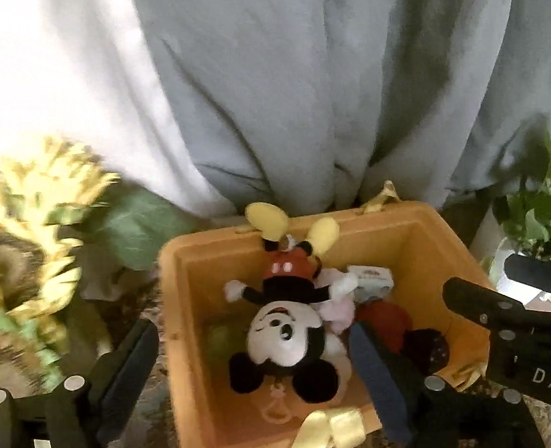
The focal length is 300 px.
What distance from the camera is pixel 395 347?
0.895 feet

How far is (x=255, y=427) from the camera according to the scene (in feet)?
0.78

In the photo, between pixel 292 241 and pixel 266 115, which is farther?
pixel 292 241

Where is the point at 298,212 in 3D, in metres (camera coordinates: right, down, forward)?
(0.026, -0.014, 0.341)

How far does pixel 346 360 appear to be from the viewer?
25.9cm

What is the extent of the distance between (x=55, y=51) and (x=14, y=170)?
9.1cm

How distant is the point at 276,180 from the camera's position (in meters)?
0.30

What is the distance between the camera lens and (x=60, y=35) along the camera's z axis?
0.14 metres

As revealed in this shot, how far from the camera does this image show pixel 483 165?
1.190 ft

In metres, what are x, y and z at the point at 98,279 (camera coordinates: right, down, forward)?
(-0.234, 0.071, 0.340)

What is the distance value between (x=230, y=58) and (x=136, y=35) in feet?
0.37

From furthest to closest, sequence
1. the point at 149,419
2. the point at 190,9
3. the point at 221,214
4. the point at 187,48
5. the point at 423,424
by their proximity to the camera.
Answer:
the point at 221,214 → the point at 149,419 → the point at 187,48 → the point at 190,9 → the point at 423,424

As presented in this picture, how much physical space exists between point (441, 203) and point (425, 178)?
18.2 cm

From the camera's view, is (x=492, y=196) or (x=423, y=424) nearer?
(x=423, y=424)

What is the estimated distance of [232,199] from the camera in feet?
1.31

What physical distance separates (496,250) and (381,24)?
0.894 ft

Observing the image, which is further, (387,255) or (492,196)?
(492,196)

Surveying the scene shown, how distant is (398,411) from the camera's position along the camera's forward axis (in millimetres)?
65

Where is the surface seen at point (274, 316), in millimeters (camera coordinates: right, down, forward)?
(-1, 72, 224)

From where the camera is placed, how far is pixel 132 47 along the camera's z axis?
0.22m

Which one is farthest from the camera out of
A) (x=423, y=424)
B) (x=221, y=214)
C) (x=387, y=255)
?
(x=221, y=214)

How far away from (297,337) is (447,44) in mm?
278

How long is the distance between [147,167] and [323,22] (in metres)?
0.20
